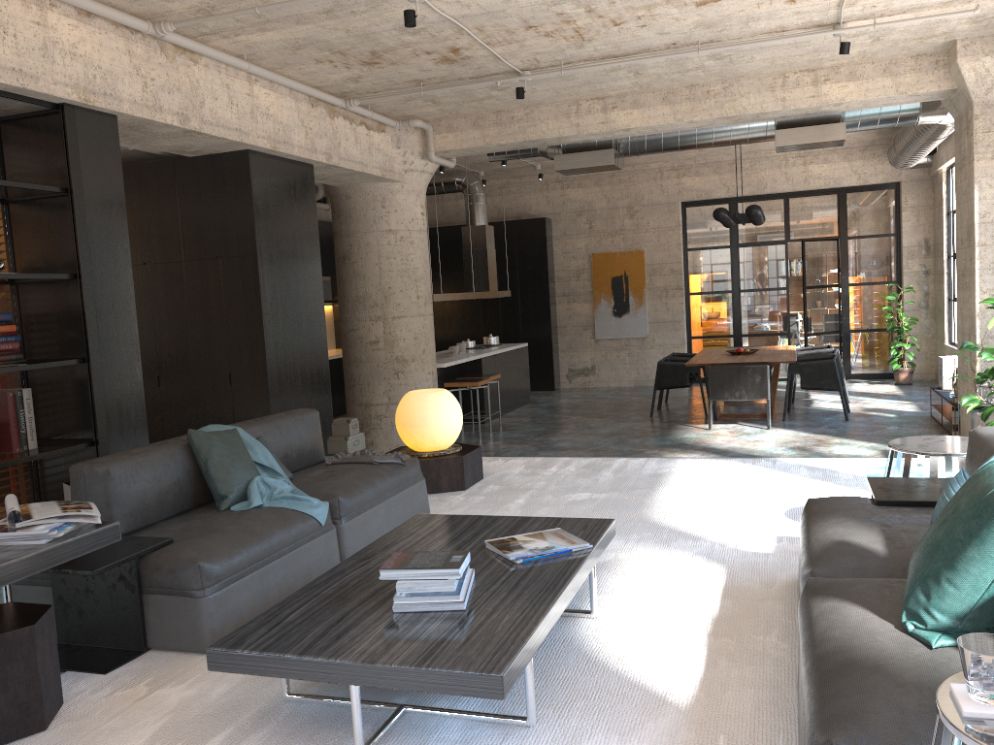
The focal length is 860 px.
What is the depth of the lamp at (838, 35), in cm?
667.7
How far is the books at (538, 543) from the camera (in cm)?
323.9
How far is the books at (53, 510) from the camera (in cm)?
298.6
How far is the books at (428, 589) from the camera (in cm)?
280.1
